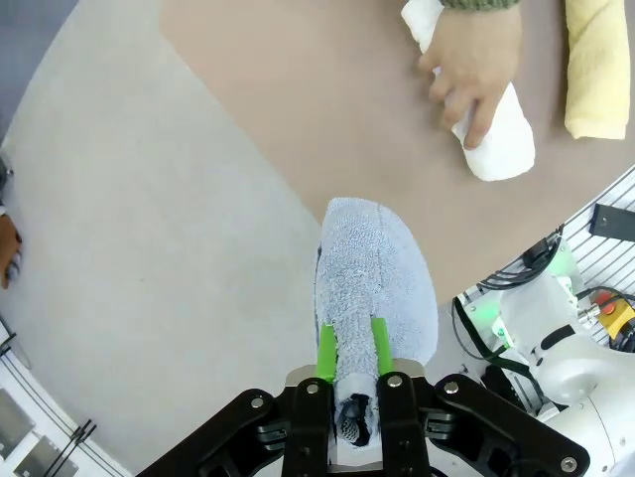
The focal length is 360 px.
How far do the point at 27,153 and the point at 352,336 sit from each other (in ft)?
7.463

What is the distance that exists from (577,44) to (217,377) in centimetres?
201.5

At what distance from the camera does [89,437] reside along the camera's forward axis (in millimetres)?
2521

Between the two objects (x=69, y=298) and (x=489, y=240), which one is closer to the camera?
(x=489, y=240)

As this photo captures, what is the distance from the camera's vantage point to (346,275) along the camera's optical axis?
17.4cm

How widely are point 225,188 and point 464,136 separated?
1.197 metres

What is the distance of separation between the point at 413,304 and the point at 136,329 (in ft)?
6.624

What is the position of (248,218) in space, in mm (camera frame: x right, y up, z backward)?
(-274, 98, -1458)

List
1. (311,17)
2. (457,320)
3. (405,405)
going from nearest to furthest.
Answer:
(405,405)
(311,17)
(457,320)

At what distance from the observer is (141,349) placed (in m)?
1.882

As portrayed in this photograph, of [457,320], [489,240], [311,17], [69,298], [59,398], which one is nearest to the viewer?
[311,17]

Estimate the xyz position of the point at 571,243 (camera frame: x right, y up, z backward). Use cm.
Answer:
(48.6, -0.4, -56.3)

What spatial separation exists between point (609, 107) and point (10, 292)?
10.789 ft

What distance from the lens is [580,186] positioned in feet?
1.310

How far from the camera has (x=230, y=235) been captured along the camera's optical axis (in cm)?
150.0

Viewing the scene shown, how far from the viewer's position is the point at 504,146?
339 mm

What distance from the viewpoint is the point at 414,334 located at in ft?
0.542

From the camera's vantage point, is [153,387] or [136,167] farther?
[153,387]

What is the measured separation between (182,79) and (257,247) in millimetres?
773

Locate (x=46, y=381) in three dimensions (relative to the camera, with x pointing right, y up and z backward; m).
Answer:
(-2.371, -1.224, -2.360)

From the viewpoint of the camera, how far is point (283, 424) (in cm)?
10.1

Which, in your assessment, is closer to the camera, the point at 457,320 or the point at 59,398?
the point at 457,320

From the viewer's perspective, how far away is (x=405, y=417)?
0.086 m
